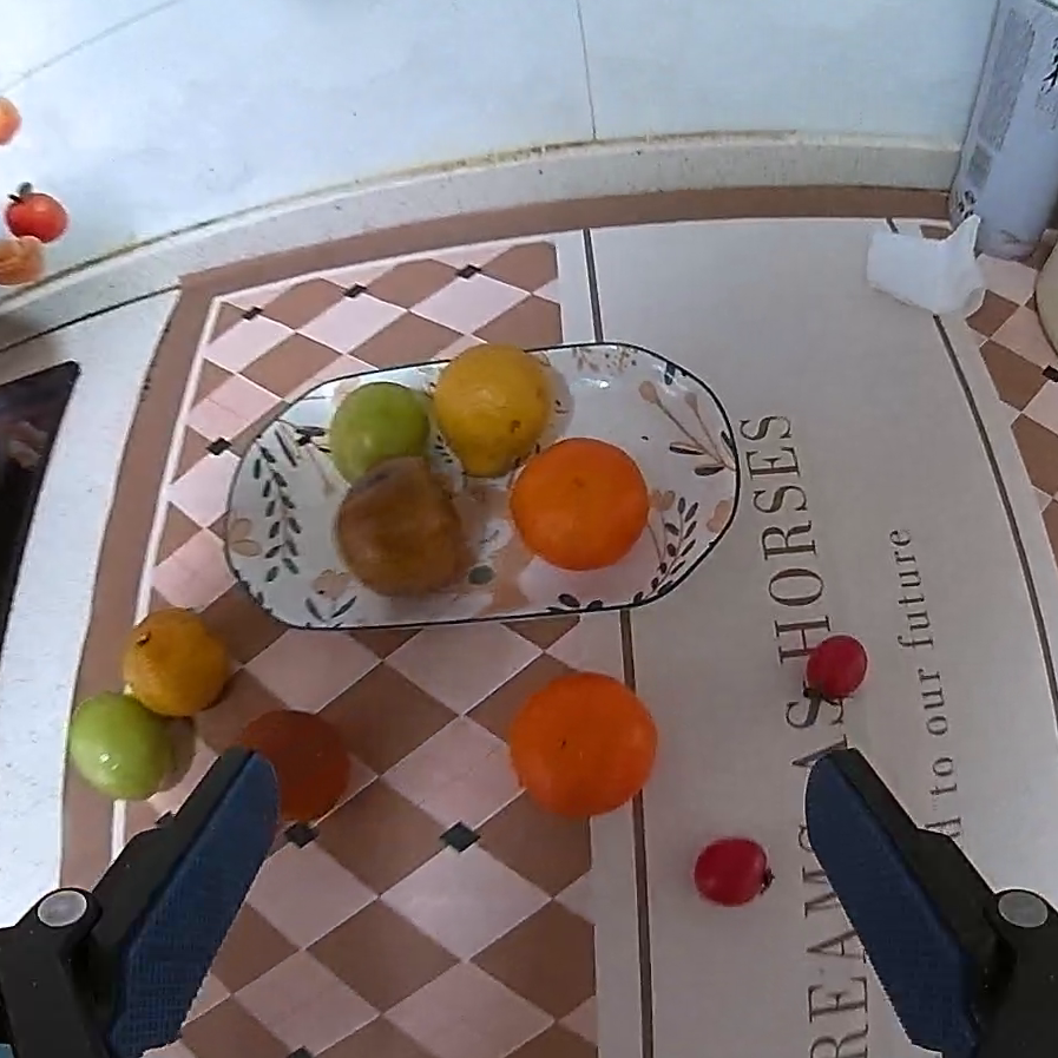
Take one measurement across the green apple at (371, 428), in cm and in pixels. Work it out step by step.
Real size: about 5.7 cm
Edge pixels: (327, 446), (429, 406)
Size in the image = sqrt((429 - 327)^2 + (446 - 406)^2) = 110 px
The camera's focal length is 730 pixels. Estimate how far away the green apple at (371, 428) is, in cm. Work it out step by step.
Depth = focal length * real size / size in the image = 730 * 5.7 / 110 = 37.8 cm
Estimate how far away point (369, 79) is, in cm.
39.1
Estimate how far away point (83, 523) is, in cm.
43.4
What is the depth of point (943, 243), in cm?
41.4
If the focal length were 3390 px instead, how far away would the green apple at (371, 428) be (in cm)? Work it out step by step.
Depth = focal length * real size / size in the image = 3390 * 5.7 / 110 = 175.7 cm
